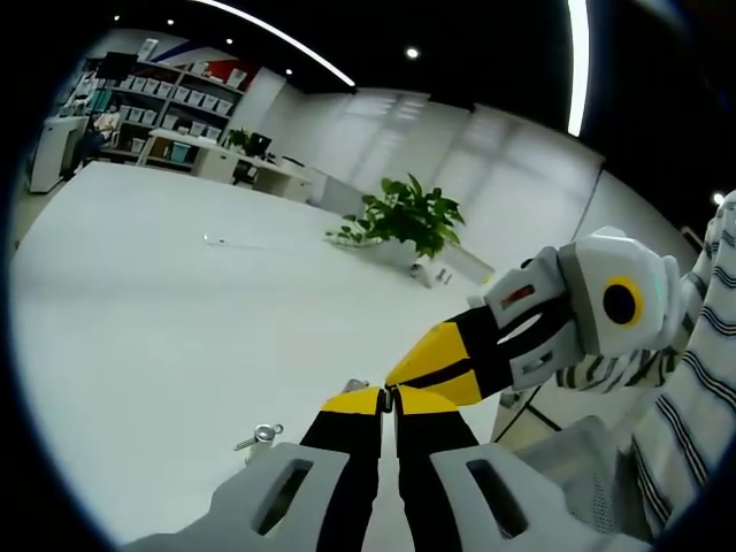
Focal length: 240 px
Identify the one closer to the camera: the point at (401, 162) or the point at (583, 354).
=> The point at (583, 354).
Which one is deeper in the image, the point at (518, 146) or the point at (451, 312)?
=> The point at (518, 146).
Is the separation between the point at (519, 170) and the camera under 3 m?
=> Yep.
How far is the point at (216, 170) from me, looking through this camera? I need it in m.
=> 2.06 m.
